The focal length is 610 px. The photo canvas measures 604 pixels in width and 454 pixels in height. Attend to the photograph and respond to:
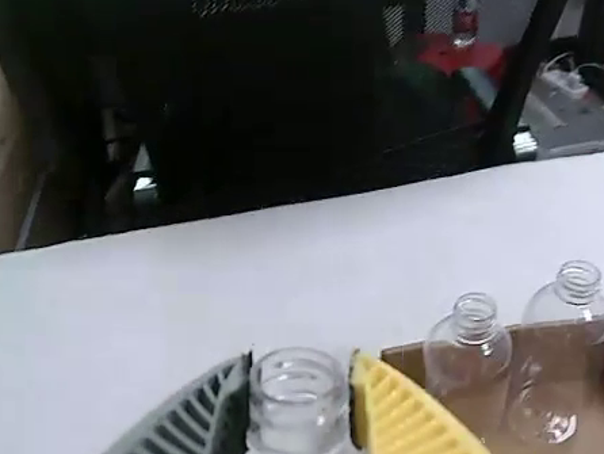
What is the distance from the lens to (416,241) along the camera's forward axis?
1.583 feet

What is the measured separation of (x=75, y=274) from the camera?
50.3 centimetres

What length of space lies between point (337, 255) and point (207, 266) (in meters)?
0.10

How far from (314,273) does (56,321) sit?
0.20m

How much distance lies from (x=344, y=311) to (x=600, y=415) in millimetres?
173

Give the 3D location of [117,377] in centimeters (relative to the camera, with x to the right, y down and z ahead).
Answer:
(-12.4, 10.1, 41.2)

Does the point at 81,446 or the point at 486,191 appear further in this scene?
the point at 486,191

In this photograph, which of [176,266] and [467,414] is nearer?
[467,414]

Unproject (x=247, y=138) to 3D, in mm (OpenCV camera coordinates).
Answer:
(-64, -102, 712)

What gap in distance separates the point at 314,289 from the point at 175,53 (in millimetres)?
311

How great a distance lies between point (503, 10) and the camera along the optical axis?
64.0 centimetres

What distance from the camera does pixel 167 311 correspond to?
459 mm

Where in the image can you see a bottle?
(298, 411)

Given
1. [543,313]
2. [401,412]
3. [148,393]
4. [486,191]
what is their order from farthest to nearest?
1. [486,191]
2. [148,393]
3. [543,313]
4. [401,412]

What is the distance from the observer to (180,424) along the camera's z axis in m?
0.10

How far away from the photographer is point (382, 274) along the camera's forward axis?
0.46 meters

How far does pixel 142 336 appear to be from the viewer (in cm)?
44.0

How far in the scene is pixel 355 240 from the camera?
19.48 inches
